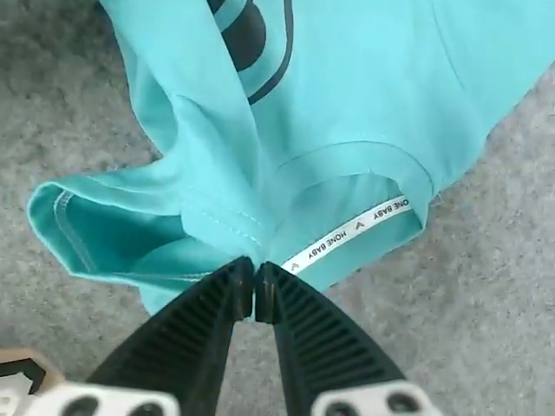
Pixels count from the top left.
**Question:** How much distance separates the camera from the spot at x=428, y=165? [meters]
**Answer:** 0.240m

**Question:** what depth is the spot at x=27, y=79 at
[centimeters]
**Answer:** 19.7cm

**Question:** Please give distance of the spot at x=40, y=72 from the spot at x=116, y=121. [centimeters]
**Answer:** 4.2cm

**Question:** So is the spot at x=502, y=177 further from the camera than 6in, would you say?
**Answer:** Yes

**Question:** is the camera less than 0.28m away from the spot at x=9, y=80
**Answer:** Yes

